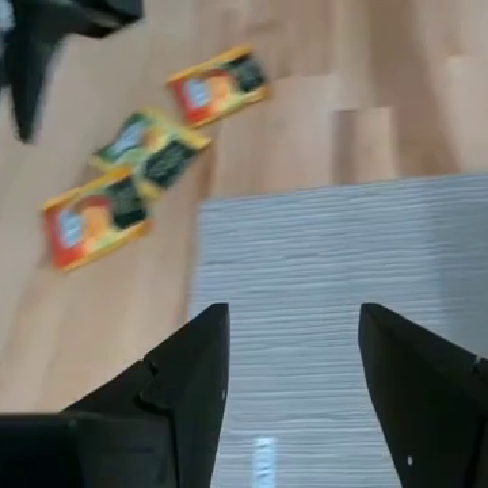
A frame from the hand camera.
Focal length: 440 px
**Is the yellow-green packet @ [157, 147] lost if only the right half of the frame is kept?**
Yes

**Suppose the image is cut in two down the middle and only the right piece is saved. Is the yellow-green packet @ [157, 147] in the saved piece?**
No

